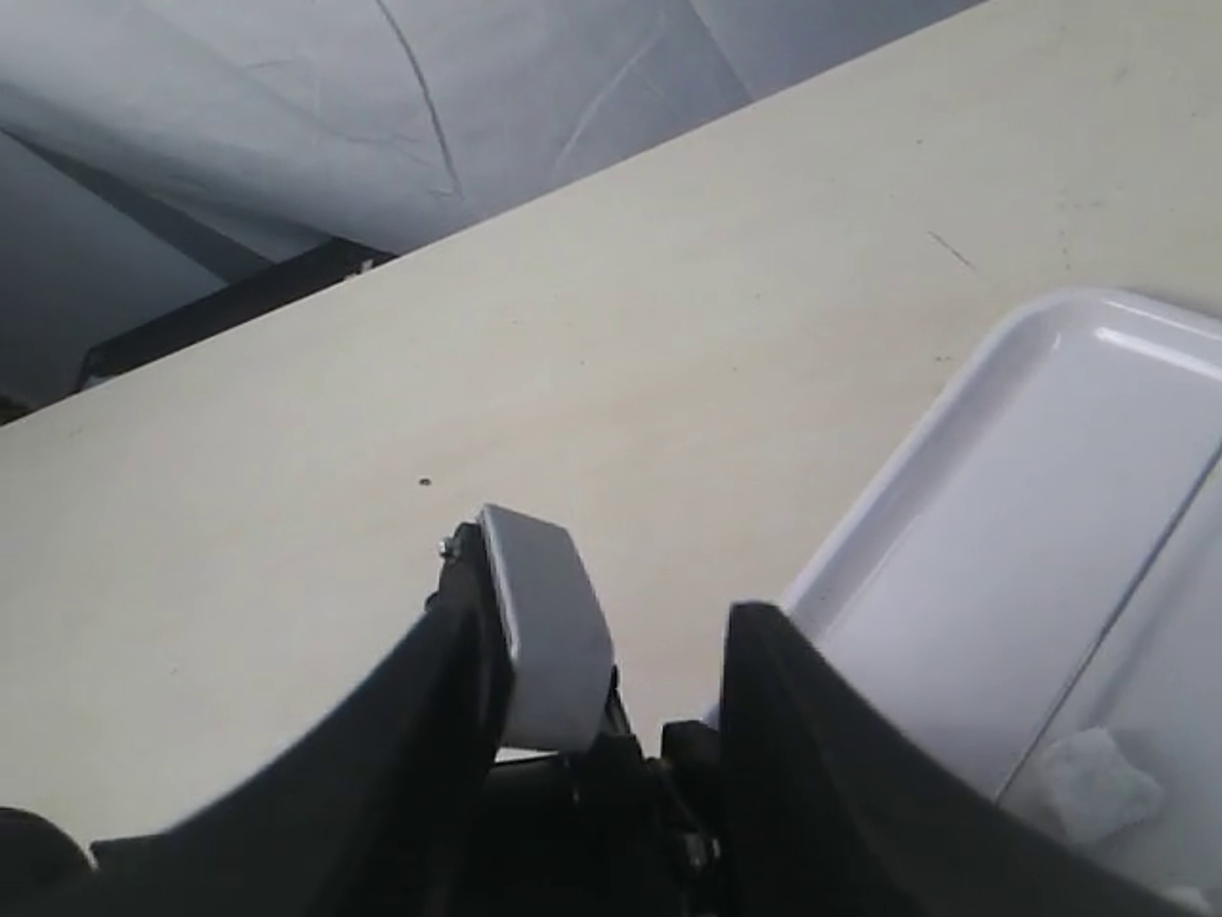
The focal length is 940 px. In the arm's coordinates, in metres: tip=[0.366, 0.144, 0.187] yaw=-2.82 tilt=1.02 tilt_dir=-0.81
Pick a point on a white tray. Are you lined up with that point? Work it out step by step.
White tray: at (961, 597)
Spot straight below the gripper: (1007, 839)
Error right in the picture ≈ 0.000 m
Error up in the picture ≈ 0.072 m
Picture right, in the arm's axes = (cos(yaw), sin(yaw)) = (cos(-2.82), sin(-2.82)) = (-0.949, -0.316)
Picture up, in the arm's axes = (-sin(yaw), cos(yaw)) = (0.316, -0.949)
Move = error right * picture right + error up * picture up = 0.000 * (-0.949, -0.316) + 0.072 * (0.316, -0.949) = (0.023, -0.068) m
New position = tip + move = (0.366, 0.144) + (0.023, -0.068) = (0.389, 0.076) m
Distance to move = sqrt(0.023^2 + (-0.068)^2) = 0.072 m
Lined up (within 0.02 m)? 0.072 >= 0.02, so no
